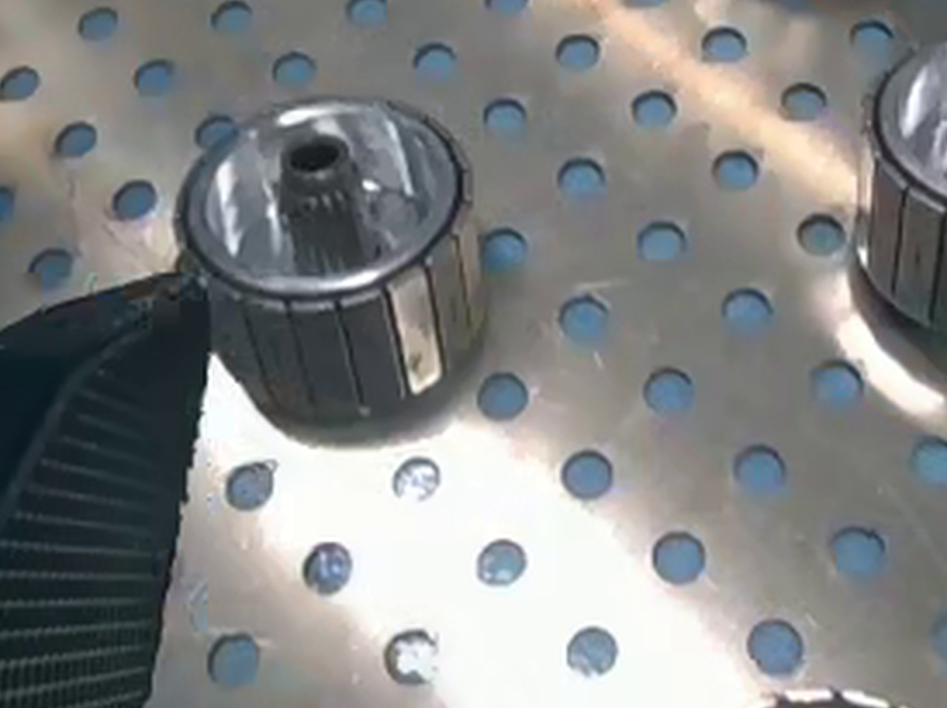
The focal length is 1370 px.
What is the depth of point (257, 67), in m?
0.220
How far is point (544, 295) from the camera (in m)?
0.197
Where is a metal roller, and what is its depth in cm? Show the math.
Location: (326, 233)
Edges: (309, 100), (354, 418)
Span in the image = sqrt((354 - 309)**2 + (418 - 100)**2) = 321 px
Actual span ~ 4.3 cm
Distance from the camera = focal length * actual span / span in the image = 1370 * 4.3 / 321 = 18.4 cm
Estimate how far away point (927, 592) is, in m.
0.171
